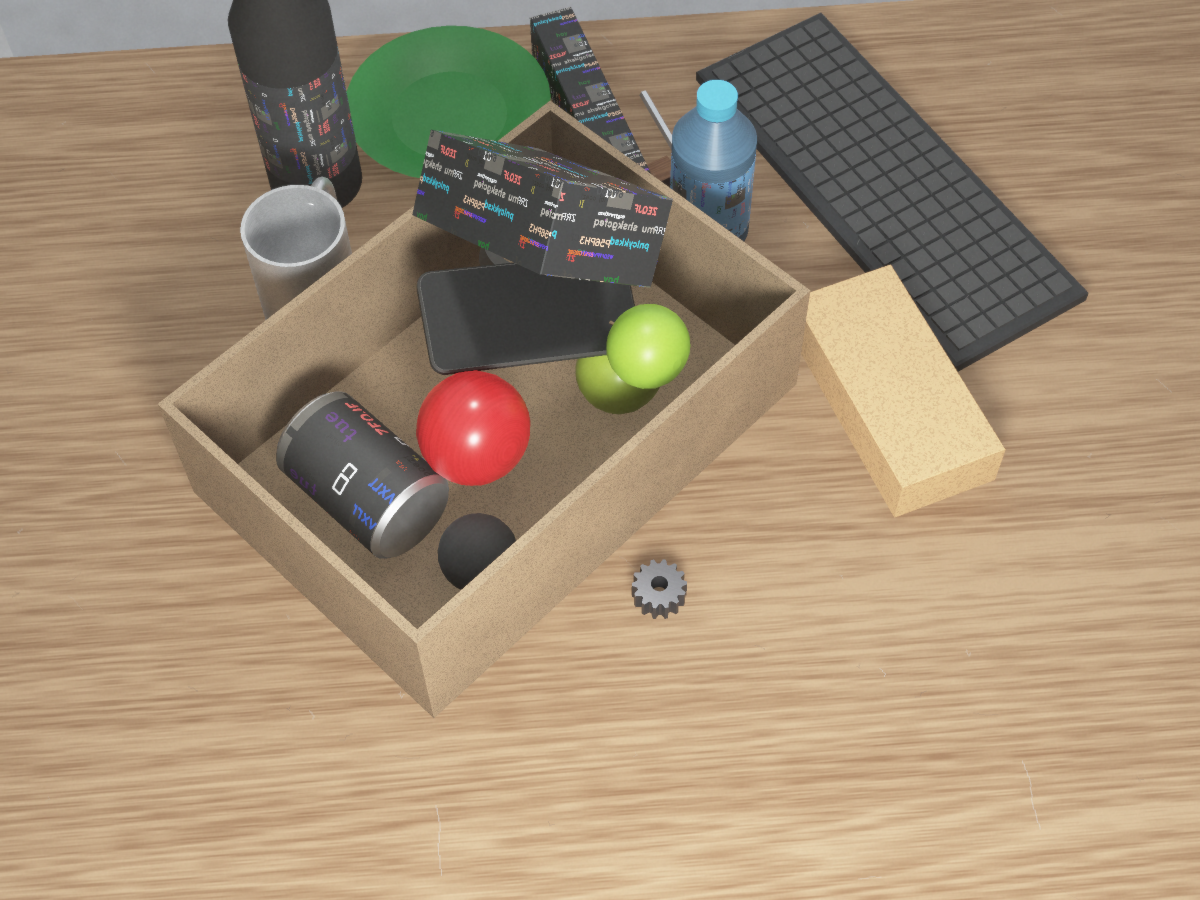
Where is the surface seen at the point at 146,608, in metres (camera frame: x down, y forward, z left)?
(0.113, 1.270, 0.323)

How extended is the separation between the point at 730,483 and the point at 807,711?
0.187 meters

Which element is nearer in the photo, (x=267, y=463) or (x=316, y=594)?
(x=316, y=594)

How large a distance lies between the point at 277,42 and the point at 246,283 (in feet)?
0.698

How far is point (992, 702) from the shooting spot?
1225mm

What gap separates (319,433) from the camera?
1.256m

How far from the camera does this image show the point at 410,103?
151.2 centimetres

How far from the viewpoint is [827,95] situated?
1.498 m

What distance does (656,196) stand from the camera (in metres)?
1.207

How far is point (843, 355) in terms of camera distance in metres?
1.322

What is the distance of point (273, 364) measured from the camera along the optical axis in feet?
4.206

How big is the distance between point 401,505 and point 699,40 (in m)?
0.556

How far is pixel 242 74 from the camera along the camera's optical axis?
4.394 ft

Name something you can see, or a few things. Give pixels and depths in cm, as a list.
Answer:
- ball [472,546]: 122.7 cm

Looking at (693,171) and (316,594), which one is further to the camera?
(693,171)

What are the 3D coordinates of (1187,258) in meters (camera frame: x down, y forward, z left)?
(-0.153, 1.422, -0.469)

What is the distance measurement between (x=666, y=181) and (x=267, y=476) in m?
0.403
